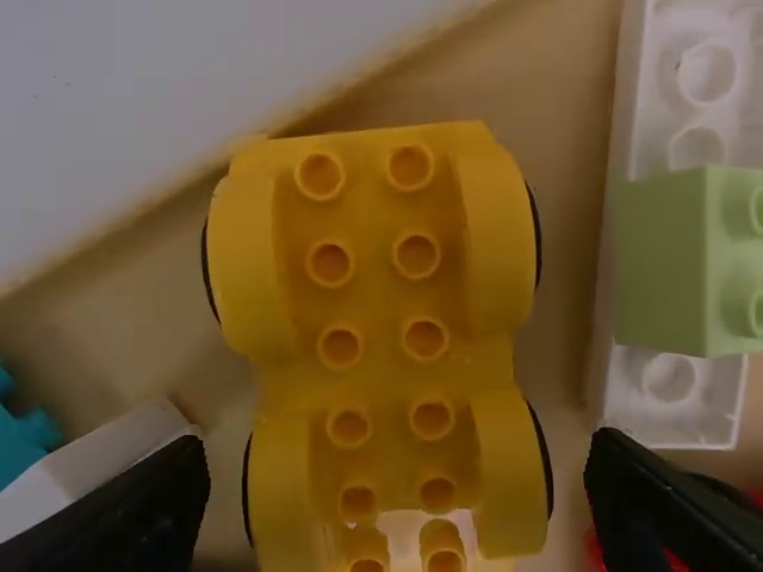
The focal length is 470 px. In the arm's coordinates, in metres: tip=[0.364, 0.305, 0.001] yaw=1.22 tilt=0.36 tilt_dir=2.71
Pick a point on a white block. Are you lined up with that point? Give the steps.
White block: pixel (668, 395)
Where the gripper would land: (394, 459)
Gap right in the picture ≈ 0.067 m
Gap up in the picture ≈ 0.007 m
Picture right, in the arm's axes = (cos(yaw), sin(yaw)) = (cos(1.22), sin(1.22)) = (0.344, 0.939)
Picture up, in the arm's axes = (-sin(yaw), cos(yaw)) = (-0.939, 0.344)
Move = gap right * picture right + gap up * picture up = 0.067 * (0.344, 0.939) + 0.007 * (-0.939, 0.344) = (0.016, 0.065) m
New position = tip + move = (0.364, 0.305) + (0.016, 0.065) = (0.380, 0.370) m
Length of the move = sqrt(0.016^2 + 0.065^2) = 0.067 m
Lined up (within 0.02 m)? 0.067 >= 0.02, so no
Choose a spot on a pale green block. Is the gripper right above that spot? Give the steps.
Pale green block: pixel (674, 263)
Where the gripper would land: (394, 459)
Gap right in the picture ≈ 0.052 m
Gap up in the picture ≈ 0.040 m
Picture right, in the arm's axes = (cos(yaw), sin(yaw)) = (cos(1.22), sin(1.22)) = (0.344, 0.939)
Picture up, in the arm's axes = (-sin(yaw), cos(yaw)) = (-0.939, 0.344)
Move = gap right * picture right + gap up * picture up = 0.052 * (0.344, 0.939) + 0.040 * (-0.939, 0.344) = (-0.020, 0.063) m
New position = tip + move = (0.364, 0.305) + (-0.020, 0.063) = (0.344, 0.368) m
Length of the move = sqrt((-0.020)^2 + 0.063^2) = 0.066 m
Lined up (within 0.02 m)? 0.066 >= 0.02, so no
